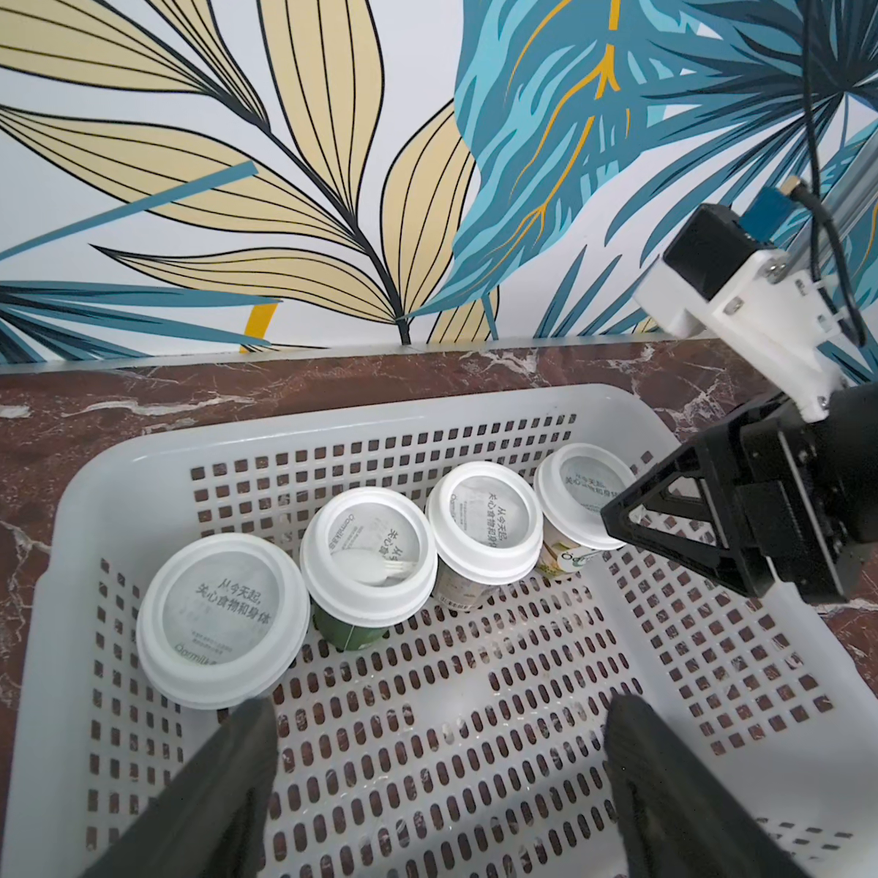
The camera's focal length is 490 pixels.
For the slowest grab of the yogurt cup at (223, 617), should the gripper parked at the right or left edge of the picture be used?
right
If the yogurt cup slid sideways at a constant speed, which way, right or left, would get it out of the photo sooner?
left
